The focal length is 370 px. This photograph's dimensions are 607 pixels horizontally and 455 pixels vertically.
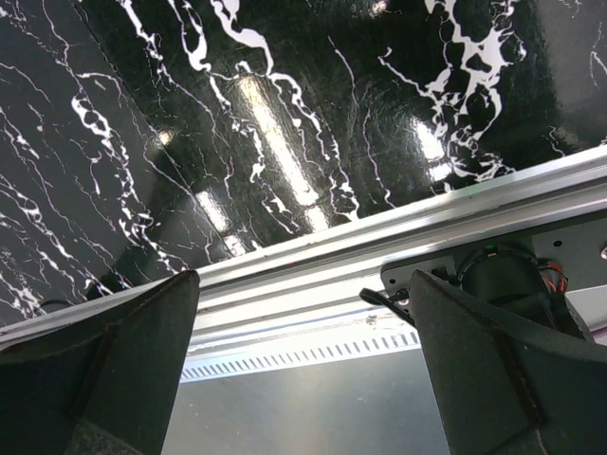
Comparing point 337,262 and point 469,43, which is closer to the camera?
point 469,43

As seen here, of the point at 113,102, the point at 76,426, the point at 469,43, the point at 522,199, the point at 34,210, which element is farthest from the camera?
the point at 34,210

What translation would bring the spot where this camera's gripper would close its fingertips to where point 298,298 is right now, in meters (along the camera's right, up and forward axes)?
(-0.008, -0.053, 0.256)

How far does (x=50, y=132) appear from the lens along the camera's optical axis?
356mm

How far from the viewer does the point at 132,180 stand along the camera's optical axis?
36.7 cm

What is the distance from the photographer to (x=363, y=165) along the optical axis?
12.28 inches

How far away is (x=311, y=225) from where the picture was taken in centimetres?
35.3

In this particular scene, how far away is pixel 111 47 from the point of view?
30.1 centimetres

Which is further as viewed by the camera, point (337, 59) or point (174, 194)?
point (174, 194)

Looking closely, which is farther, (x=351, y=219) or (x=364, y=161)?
(x=351, y=219)

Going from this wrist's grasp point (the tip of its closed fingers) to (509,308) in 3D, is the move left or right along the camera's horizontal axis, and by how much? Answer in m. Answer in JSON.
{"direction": "right", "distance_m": 0.133}

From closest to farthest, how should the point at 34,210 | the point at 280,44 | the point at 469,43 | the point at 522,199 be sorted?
the point at 469,43, the point at 280,44, the point at 522,199, the point at 34,210

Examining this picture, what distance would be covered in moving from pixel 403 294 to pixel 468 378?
0.891 feet

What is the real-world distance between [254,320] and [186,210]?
15.4 cm

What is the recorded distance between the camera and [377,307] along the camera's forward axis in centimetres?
38.8

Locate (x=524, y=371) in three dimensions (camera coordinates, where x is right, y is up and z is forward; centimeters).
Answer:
(4.2, -2.7, 7.2)

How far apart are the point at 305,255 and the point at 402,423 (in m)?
0.282

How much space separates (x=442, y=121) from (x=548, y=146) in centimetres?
8.0

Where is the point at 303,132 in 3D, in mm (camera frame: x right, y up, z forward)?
(-3, 82, 307)

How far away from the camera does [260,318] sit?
1.427 feet

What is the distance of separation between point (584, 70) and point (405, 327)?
0.884 ft

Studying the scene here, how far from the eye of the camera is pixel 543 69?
250 mm

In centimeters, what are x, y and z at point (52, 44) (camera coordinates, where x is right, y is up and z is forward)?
(-21.4, 15.8, 30.9)

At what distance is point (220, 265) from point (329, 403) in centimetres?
24.4

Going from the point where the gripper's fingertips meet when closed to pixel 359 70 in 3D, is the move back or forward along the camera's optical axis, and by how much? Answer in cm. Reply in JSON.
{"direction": "forward", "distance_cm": 12.4}

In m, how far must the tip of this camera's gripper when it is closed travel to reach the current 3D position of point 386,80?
0.190

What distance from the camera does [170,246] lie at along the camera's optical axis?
15.91 inches
